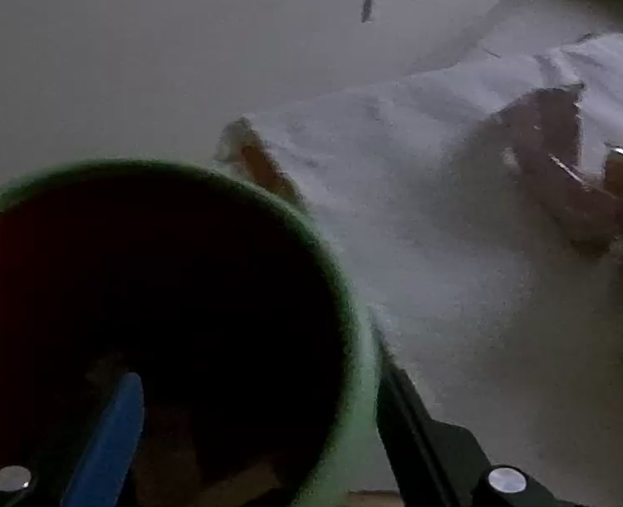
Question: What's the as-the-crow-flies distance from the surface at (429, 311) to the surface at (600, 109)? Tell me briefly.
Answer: Looks like 11.6 in.

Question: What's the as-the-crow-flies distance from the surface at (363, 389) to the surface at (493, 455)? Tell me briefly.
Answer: Looks like 3.1 in.

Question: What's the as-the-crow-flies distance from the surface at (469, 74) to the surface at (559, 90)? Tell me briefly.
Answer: Looks like 3.9 in.

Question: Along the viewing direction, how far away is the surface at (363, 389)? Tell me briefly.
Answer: About 7.8 in from the camera.

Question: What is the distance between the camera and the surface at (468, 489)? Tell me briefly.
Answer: Its depth is about 2.9 in.

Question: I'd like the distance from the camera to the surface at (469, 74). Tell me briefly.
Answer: Maybe 16.0 in.

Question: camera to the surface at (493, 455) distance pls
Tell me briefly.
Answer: Estimated at 8.5 in.

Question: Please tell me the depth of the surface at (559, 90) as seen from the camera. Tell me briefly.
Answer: 12.7 in, roughly.

